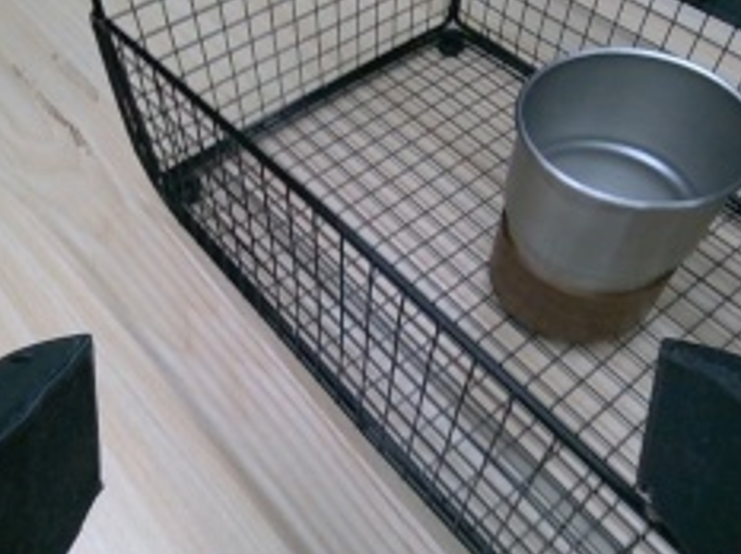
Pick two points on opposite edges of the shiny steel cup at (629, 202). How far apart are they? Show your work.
True size ≈ 8.8 cm
Edges: (618, 291), (650, 51)
Apparent size = √((650 − 618)² + (291 − 51)²) = 242 px
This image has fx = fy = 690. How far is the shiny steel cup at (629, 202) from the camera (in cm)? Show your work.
Distance = focal length × true size / apparent size = 690 × 8.8 / 242 = 25.1 cm
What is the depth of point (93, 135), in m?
0.377
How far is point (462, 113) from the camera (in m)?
0.365
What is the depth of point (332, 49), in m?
0.408
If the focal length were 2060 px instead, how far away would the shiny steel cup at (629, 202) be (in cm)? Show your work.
Distance = focal length × true size / apparent size = 2060 × 8.8 / 242 = 74.9 cm
